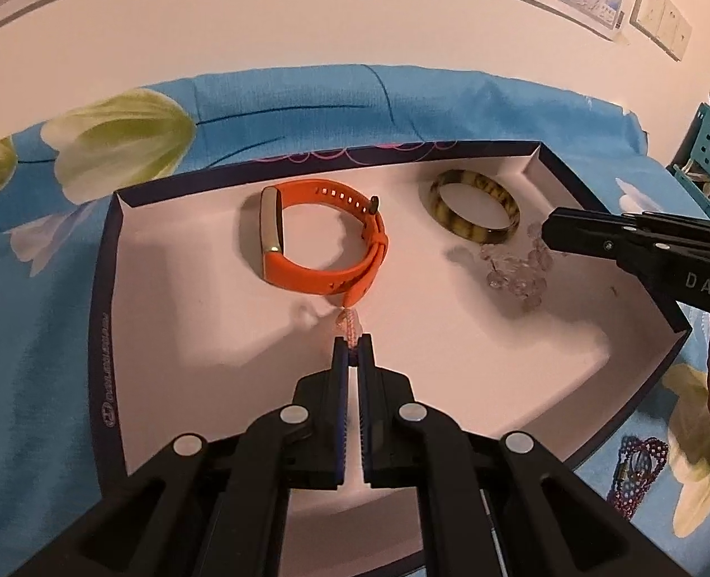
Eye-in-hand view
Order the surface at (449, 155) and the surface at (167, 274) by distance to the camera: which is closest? surface at (167, 274)
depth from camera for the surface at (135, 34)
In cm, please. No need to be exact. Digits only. 15
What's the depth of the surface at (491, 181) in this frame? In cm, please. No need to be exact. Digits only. 22
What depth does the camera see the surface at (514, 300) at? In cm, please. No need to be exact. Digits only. 17
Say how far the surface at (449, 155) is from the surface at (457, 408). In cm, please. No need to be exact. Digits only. 16
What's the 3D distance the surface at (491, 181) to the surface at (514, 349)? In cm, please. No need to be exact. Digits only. 12
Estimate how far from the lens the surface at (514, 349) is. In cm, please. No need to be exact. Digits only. 16
